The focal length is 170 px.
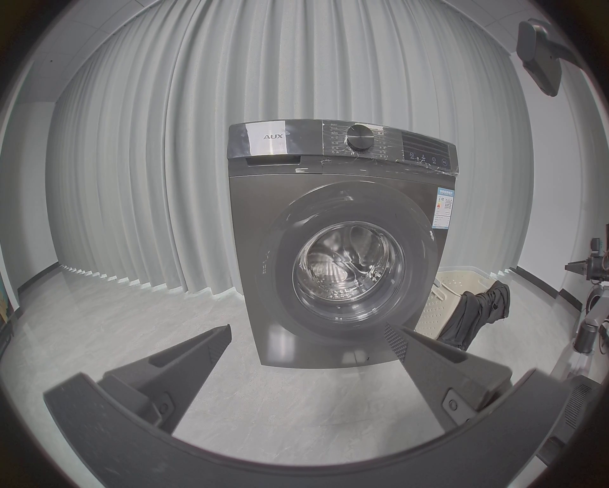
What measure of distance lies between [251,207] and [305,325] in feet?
1.14

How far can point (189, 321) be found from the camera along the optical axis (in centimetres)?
78.0

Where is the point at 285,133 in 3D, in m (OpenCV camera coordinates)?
(-0.038, -0.232, 0.308)

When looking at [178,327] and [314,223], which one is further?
[178,327]

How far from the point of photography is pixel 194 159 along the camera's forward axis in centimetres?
76.1

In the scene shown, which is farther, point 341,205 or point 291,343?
point 291,343

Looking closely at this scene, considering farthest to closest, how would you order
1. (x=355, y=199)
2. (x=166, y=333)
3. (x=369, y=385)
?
(x=166, y=333) → (x=369, y=385) → (x=355, y=199)

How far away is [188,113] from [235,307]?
120.1cm

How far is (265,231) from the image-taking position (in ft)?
1.26

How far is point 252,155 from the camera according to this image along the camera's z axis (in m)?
0.32

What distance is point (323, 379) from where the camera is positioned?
53.4 cm

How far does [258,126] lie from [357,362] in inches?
32.41

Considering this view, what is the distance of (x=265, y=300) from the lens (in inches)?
16.37

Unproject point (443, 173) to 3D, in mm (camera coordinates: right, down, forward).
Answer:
(349, -176, 315)

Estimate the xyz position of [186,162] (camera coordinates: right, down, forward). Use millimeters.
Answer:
(-690, -478, 786)

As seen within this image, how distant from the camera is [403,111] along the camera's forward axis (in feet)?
2.23

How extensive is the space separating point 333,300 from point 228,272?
2.726 feet

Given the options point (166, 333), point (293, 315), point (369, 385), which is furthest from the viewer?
point (166, 333)

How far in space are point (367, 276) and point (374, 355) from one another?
1.168 ft

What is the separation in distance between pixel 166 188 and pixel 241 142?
836 millimetres

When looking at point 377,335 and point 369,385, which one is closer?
point 377,335

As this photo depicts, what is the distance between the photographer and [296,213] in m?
0.34

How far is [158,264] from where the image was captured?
98.8 centimetres
